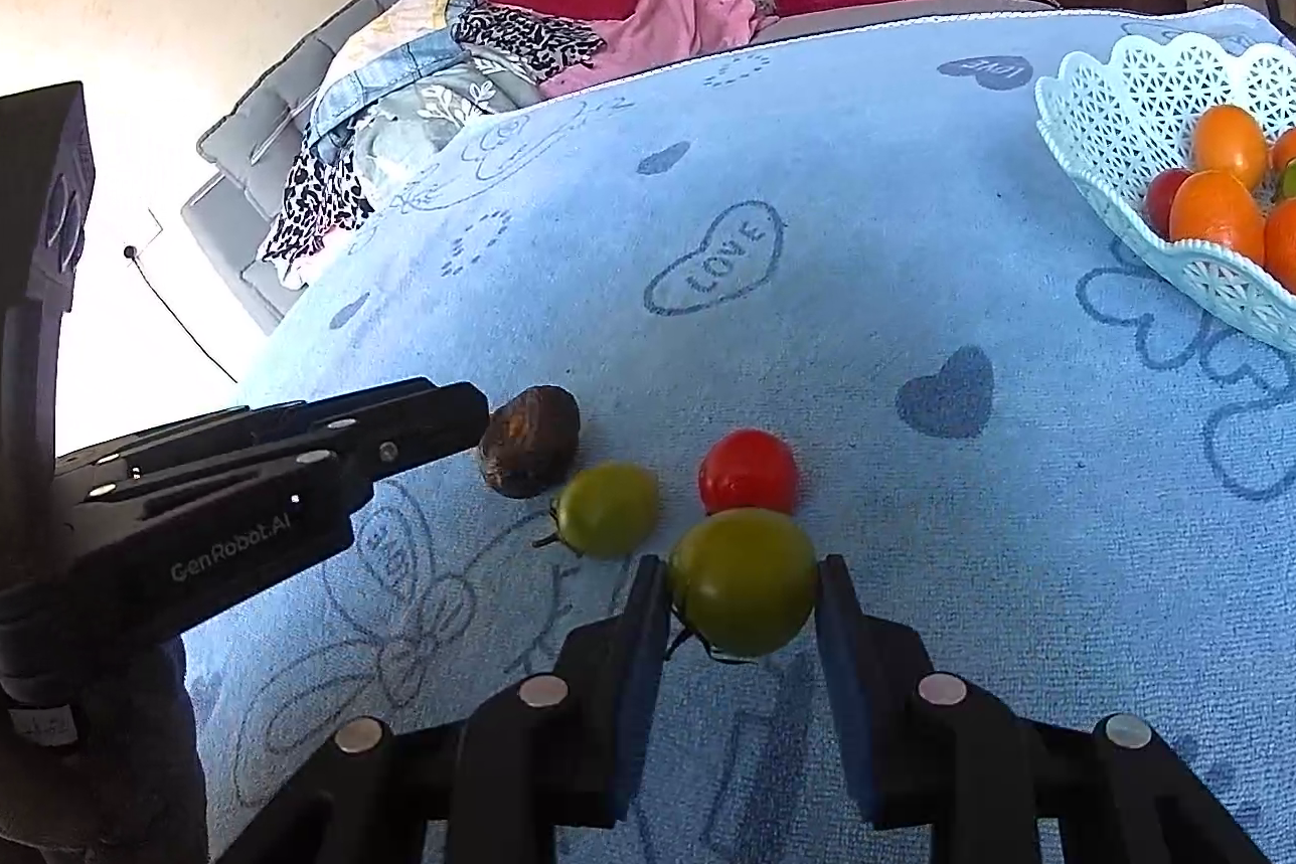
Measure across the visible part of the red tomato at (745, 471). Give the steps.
Actual span ≈ 2.8 cm
Endpoints: (698, 471), (799, 472)
Apparent span = √((799 − 698)² + (472 − 471)²) = 101 px
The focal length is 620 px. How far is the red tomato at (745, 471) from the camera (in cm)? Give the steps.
Depth = focal length × actual span / apparent span = 620 × 2.8 / 101 = 17.2 cm
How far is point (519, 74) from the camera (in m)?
1.043
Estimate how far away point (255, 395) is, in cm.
33.8
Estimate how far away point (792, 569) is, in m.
0.112
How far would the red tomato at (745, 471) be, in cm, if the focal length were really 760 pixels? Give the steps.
Depth = focal length × actual span / apparent span = 760 × 2.8 / 101 = 21.1 cm
